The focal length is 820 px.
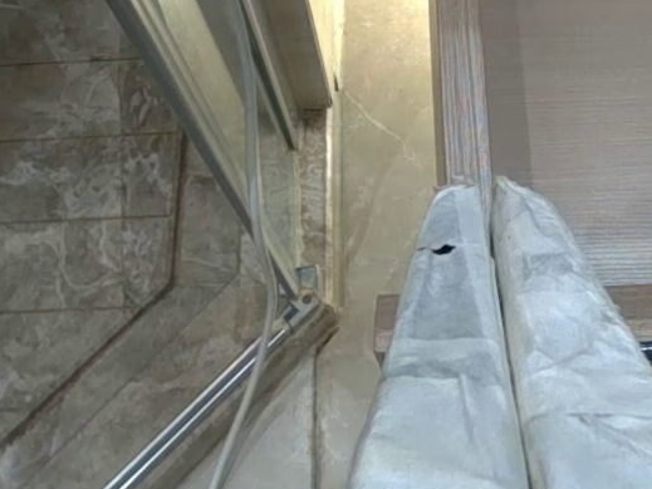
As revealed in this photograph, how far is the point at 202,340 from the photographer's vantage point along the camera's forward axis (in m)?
0.413

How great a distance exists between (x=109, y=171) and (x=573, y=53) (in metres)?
0.266

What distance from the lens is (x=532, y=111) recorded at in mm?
288

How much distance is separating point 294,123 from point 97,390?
16.5cm

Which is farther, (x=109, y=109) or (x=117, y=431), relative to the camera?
(x=109, y=109)

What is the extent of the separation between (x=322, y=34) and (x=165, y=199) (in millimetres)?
123

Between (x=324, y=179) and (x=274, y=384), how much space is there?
109mm

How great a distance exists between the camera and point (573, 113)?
28.6 centimetres

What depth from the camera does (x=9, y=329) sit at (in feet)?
1.402

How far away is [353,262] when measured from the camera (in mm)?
436

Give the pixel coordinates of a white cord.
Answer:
(230, 439)

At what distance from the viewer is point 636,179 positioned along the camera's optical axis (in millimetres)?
275

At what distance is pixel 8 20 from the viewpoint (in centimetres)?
49.5

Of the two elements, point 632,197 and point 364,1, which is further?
point 364,1

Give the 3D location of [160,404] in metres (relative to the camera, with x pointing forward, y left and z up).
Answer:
(0.402, 0.079, -0.077)

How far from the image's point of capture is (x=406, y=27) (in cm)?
47.7

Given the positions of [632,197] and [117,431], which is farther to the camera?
[117,431]

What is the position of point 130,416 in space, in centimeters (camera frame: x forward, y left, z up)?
(40.2, 9.3, -8.2)
